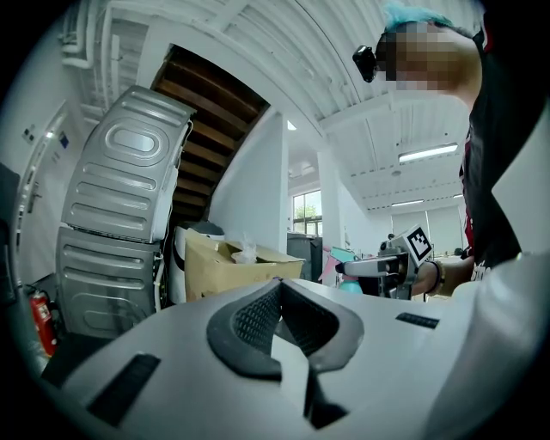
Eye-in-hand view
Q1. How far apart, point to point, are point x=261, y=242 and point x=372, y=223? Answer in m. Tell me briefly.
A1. Straight line: 5.66 meters.

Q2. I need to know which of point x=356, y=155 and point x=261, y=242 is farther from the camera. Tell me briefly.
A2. Point x=356, y=155 is further.

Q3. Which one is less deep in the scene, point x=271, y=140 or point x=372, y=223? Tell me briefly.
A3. Point x=271, y=140, I think.

